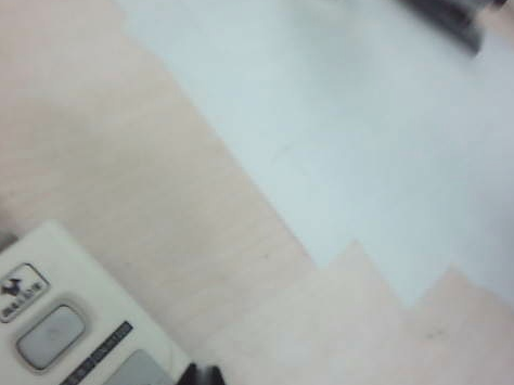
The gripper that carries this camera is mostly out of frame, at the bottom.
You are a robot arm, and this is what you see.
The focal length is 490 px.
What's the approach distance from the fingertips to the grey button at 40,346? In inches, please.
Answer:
1.8 in
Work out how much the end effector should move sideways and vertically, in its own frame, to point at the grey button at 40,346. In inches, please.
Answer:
2.3 in to the left / 1.7 in down
